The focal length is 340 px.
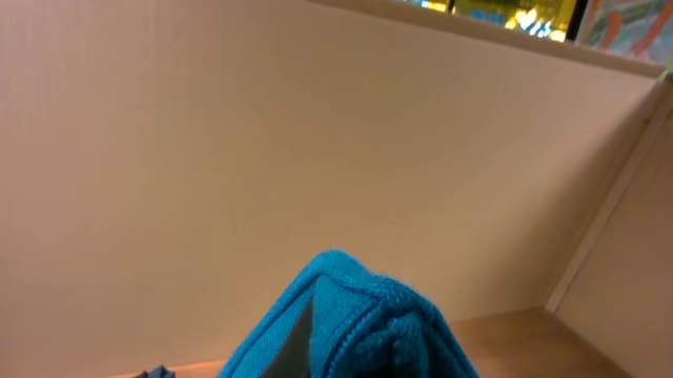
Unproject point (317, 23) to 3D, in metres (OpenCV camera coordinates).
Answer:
(-0.032, -0.261, 0.533)

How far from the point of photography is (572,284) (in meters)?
1.038

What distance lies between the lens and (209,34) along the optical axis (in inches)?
19.53

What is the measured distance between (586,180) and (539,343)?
46.6cm

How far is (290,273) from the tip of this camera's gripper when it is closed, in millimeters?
661

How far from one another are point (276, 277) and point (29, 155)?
461 millimetres

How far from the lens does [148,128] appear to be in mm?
529

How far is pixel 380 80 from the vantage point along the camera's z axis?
605 mm

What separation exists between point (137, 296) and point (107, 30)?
469 millimetres

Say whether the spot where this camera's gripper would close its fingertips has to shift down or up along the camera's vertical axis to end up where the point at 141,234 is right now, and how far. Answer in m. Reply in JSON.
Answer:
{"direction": "down", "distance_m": 0.046}

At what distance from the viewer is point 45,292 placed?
59.5 centimetres

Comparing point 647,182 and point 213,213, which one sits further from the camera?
point 647,182

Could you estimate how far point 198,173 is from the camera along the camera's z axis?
22.90 inches

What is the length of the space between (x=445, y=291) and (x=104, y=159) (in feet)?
2.702

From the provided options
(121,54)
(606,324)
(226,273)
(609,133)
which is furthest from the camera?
(606,324)

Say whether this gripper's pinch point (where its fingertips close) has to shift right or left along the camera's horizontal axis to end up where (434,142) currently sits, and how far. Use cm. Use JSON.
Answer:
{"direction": "right", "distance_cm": 20.0}

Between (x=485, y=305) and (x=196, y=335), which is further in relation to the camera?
(x=485, y=305)

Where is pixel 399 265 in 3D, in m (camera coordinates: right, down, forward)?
(0.148, 0.180, 0.818)

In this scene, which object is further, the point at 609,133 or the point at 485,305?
the point at 485,305

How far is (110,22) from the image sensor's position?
0.457 metres

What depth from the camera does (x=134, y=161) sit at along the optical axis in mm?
543

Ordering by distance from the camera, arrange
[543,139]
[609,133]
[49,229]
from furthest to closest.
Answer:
[609,133], [543,139], [49,229]

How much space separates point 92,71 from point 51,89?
6.0 centimetres

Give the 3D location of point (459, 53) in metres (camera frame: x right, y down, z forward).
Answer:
(0.225, -0.254, 0.628)

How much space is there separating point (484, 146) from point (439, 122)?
13.9cm

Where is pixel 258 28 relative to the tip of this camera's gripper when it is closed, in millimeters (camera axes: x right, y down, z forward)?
(-118, -277, 417)

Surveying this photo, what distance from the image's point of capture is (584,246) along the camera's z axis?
1.000 m
